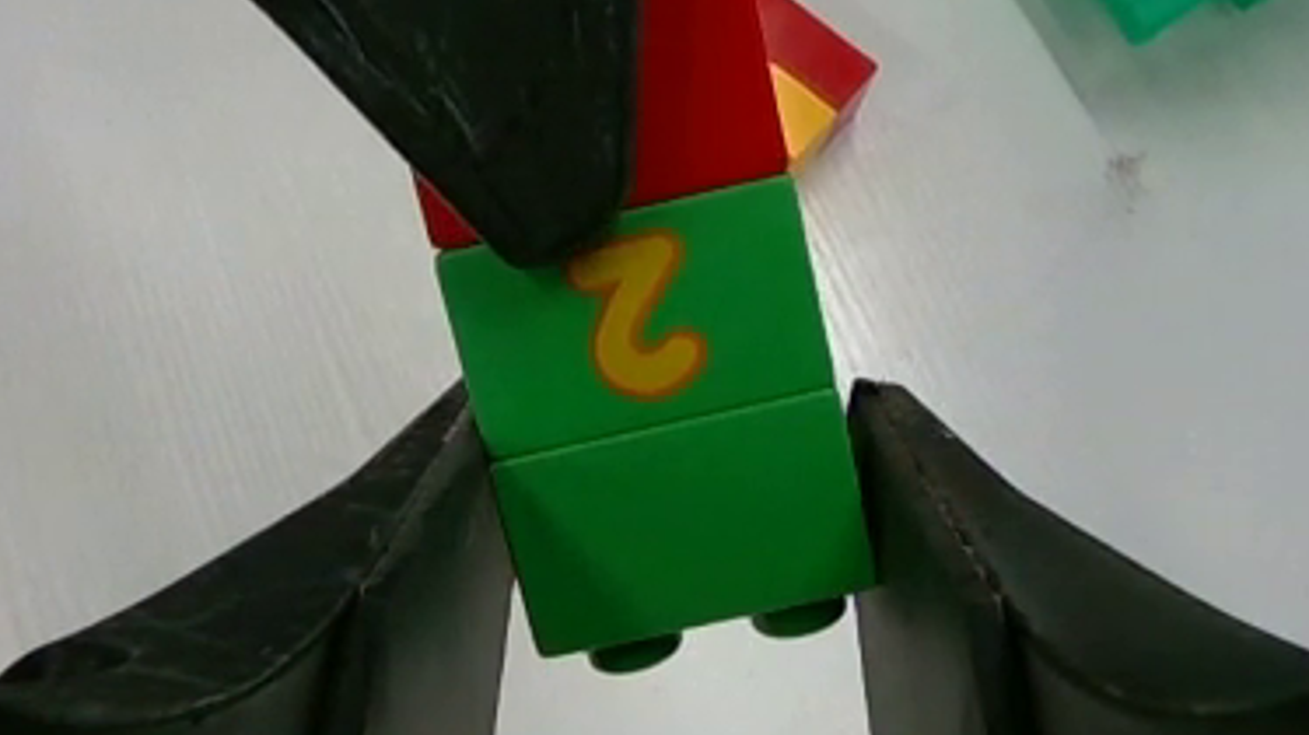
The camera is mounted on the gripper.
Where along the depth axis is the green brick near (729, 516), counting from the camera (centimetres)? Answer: 12.3 cm
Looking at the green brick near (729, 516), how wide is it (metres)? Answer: 0.018 m
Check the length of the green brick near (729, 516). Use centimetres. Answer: 3.1 cm
